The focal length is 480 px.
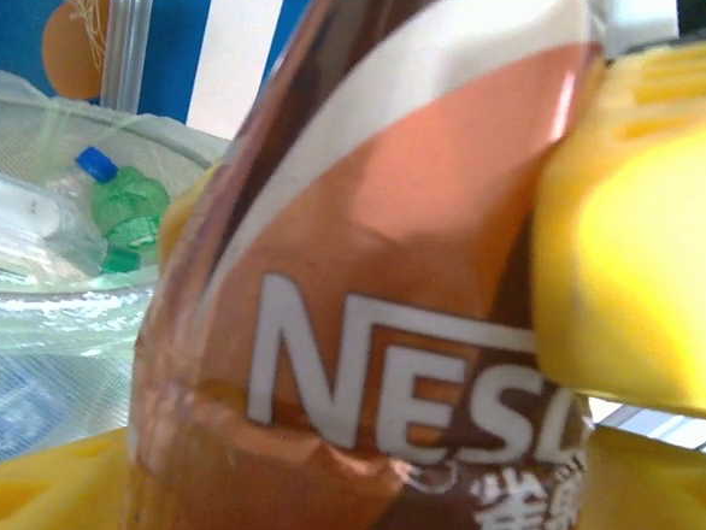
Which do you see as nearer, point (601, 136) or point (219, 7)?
point (601, 136)

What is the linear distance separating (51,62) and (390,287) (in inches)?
31.46

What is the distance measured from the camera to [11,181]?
24.3cm

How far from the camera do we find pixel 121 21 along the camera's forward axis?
28.17 inches

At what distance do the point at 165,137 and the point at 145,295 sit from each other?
219 millimetres

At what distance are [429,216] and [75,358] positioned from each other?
0.880ft

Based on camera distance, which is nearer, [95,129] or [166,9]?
[95,129]

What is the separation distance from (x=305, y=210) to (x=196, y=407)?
0.087ft

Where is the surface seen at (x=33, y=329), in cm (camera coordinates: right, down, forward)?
(-14.9, 3.0, 21.7)

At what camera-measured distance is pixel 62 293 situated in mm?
218

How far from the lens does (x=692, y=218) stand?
3.7 centimetres

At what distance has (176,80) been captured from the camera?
750 mm

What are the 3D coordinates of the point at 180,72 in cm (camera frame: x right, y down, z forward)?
(-27.2, -30.2, 74.2)

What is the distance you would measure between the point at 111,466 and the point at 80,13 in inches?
30.94

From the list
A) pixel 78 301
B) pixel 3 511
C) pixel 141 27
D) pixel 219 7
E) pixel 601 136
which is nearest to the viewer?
pixel 601 136

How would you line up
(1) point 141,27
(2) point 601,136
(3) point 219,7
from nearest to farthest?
(2) point 601,136, (3) point 219,7, (1) point 141,27

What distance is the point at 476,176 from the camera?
0.048 metres

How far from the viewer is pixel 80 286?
22.8 centimetres

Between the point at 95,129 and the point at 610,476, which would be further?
the point at 95,129

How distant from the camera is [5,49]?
1.961 feet

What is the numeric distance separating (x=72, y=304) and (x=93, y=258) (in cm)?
4.3

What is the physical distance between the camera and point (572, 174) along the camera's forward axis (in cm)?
4.3

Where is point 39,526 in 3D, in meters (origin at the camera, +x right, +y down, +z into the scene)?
(-0.041, 0.034, 0.060)
